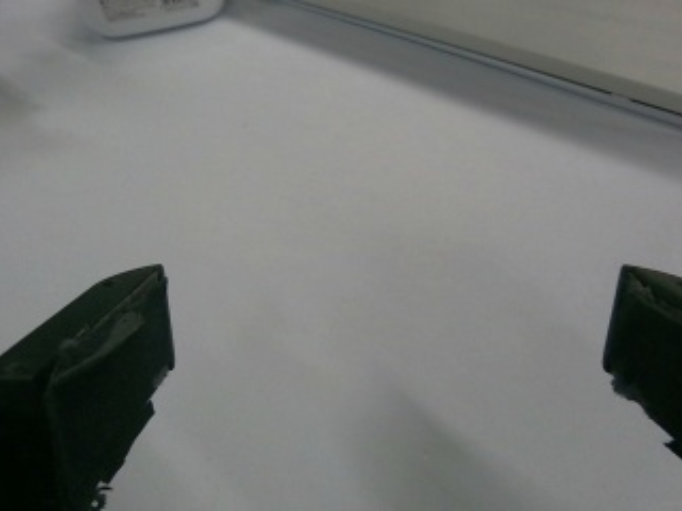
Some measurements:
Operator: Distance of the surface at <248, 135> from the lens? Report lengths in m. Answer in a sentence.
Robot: The depth at the surface at <248, 135> is 0.254 m.
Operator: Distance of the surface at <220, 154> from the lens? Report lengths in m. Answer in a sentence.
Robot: The depth at the surface at <220, 154> is 0.245 m.
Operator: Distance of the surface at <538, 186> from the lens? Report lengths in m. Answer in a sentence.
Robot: The depth at the surface at <538, 186> is 0.209 m.
